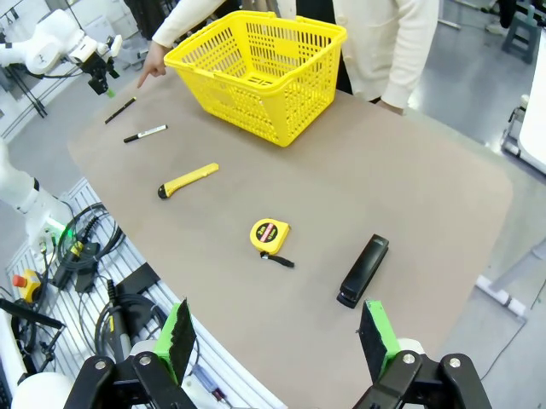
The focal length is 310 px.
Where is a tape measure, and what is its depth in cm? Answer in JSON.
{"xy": [270, 232], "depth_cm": 53.0}
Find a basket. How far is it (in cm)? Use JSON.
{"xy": [258, 70], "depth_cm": 79.4}
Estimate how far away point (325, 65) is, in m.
0.56
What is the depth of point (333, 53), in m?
0.55
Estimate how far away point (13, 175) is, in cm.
63.8
